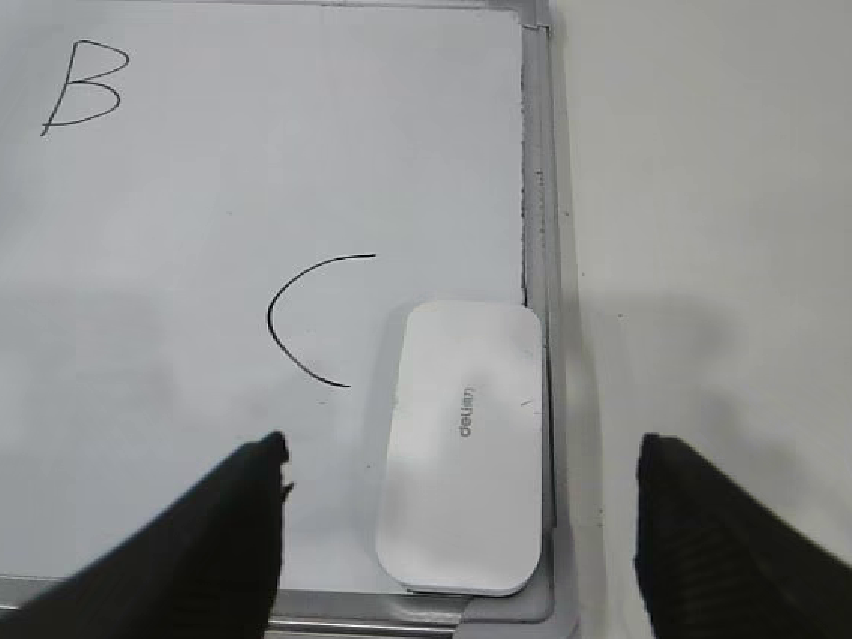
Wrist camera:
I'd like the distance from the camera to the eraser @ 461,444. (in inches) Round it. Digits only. 11
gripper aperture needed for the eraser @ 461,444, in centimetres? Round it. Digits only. 6
